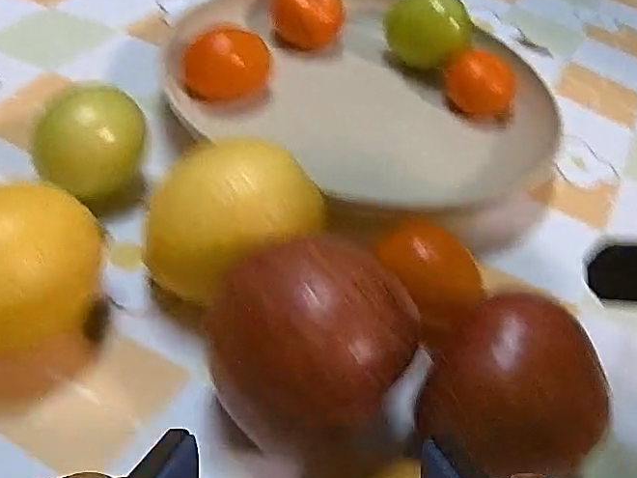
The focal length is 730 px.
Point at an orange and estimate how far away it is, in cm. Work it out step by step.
Position in the image: (226, 62)
Edge pixels: (182, 64), (270, 64)
Apparent size = 270 − 182 = 88 px
True size ≈ 4.2 cm
Depth = focal length × true size / apparent size = 730 × 4.2 / 88 = 34.8 cm
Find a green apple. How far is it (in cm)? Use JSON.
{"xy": [429, 23], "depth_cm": 35.9}
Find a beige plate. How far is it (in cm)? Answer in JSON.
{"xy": [376, 136], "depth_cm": 34.1}
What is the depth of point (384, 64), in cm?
38.6
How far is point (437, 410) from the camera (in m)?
0.198
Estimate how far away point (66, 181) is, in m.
0.266
